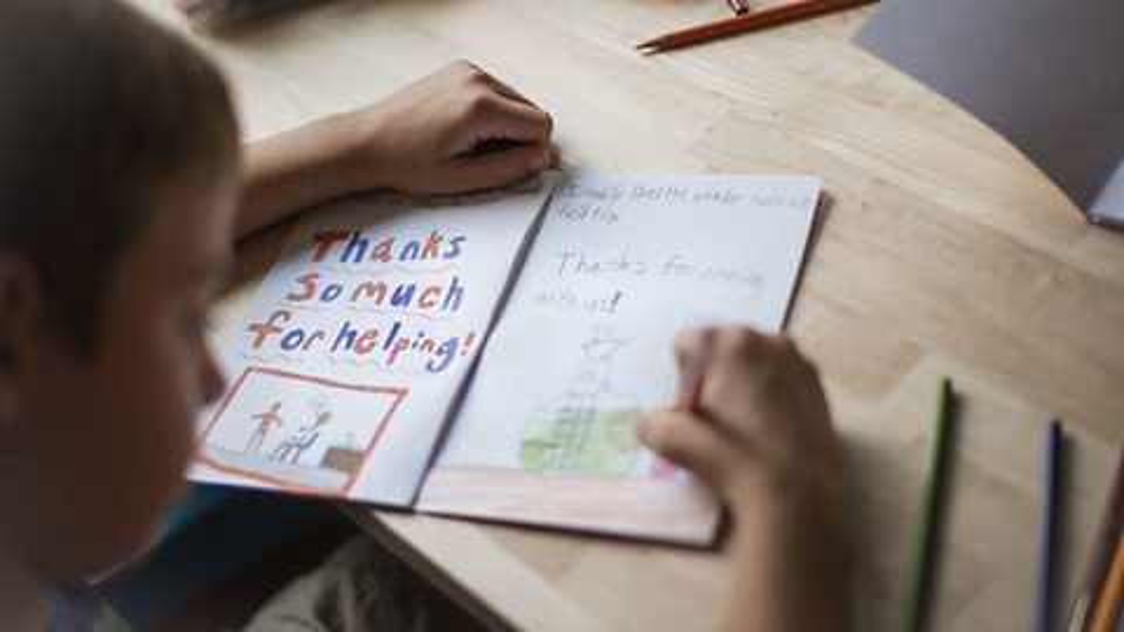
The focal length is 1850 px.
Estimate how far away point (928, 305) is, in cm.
83.3
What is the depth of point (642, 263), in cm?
87.5
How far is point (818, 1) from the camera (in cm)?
100.3
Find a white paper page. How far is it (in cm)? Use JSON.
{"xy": [617, 347], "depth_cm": 83.9}
